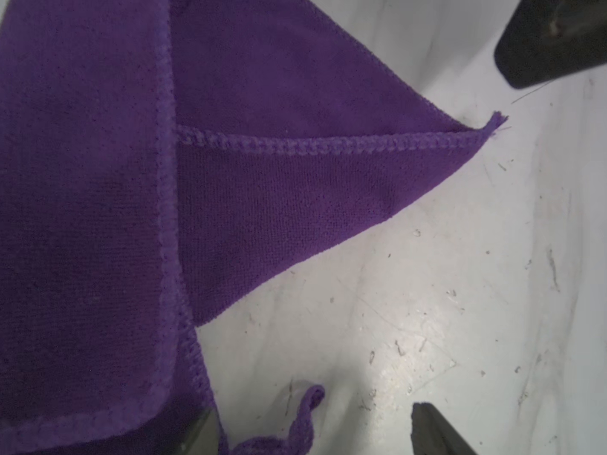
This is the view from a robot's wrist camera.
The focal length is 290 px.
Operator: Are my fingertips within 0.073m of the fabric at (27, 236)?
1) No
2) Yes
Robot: 1
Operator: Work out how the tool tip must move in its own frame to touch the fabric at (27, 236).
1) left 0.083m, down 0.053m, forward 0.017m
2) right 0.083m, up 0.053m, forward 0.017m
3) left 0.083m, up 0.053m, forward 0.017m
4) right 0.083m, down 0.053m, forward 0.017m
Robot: 3
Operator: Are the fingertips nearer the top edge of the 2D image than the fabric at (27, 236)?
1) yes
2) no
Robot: 2
